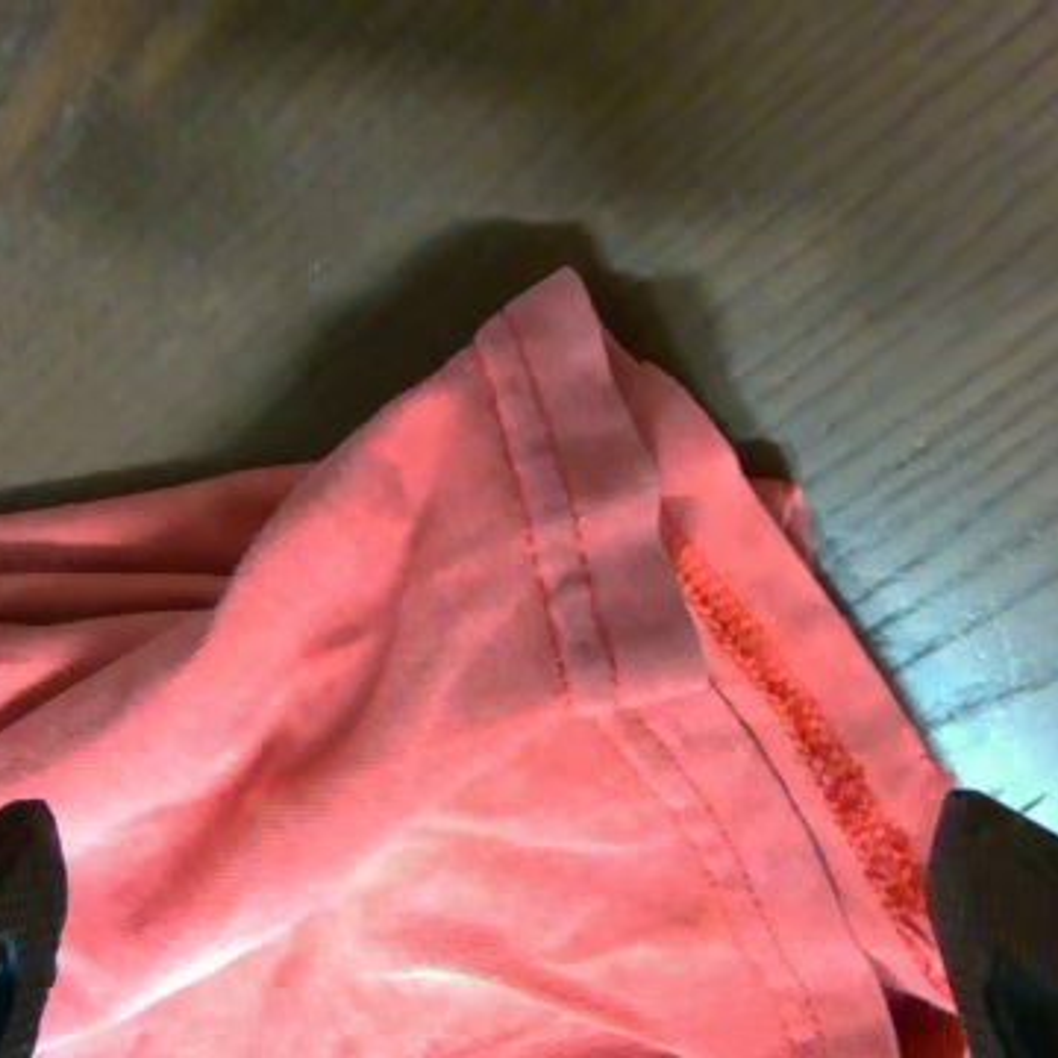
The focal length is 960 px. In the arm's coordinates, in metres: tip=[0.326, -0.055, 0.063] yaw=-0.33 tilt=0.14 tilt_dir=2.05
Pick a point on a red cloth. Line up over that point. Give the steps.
Red cloth: at (433, 703)
Spot straight below the gripper: (515, 700)
Error right in the image: about -0.012 m
Error up in the image: about -0.003 m
Image right, in the arm's axes = (cos(yaw), sin(yaw)) = (cos(-0.33), sin(-0.33)) = (0.946, -0.324)
Image up, in the arm's axes = (-sin(yaw), cos(yaw)) = (0.324, 0.946)
Move = error right * image right + error up * image up = -0.012 * (0.946, -0.324) + (-0.003) * (0.324, 0.946) = (-0.012, 0.001) m
New position = tip + move = (0.326, -0.055) + (-0.012, 0.001) = (0.314, -0.054) m
Distance to move = sqrt((-0.012)^2 + 0.001^2) = 0.012 m
Already lined up (within 0.02 m)? 0.012 < 0.02, so yes
